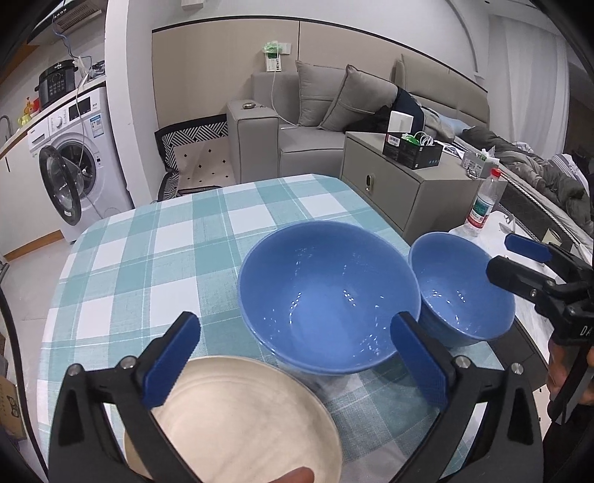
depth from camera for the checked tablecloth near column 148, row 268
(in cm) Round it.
32 cm
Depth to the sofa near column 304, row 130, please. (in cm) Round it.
126 cm
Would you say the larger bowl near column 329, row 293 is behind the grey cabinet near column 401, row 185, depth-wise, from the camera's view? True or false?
false
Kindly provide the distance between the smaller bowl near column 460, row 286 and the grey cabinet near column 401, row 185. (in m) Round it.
0.42 m
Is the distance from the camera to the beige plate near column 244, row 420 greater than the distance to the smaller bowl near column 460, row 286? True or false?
false
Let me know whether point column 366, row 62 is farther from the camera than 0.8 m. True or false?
true
